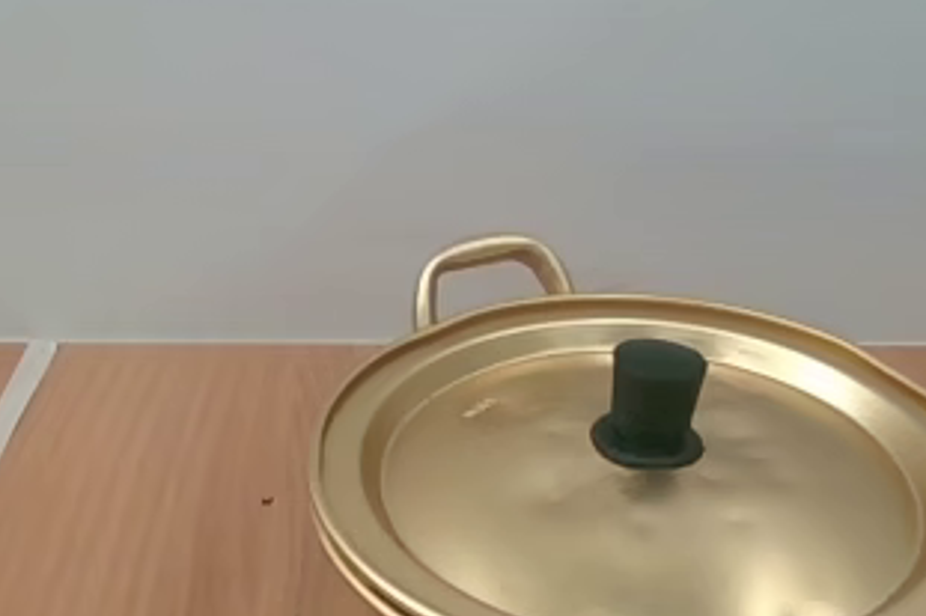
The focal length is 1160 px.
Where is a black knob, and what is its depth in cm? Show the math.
Location: (647, 432)
Edges: (645, 468), (650, 340)
Apparent size = √((650 − 645)² + (468 − 340)²) = 128 px
True size ≈ 3.1 cm
Distance from the camera = focal length × true size ÷ apparent size = 1160 × 3.1 ÷ 128 = 28.1 cm
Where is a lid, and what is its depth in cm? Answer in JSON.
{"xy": [620, 492], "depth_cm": 27.0}
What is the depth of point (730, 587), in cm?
24.7
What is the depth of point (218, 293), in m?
0.483
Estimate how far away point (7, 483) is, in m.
0.402
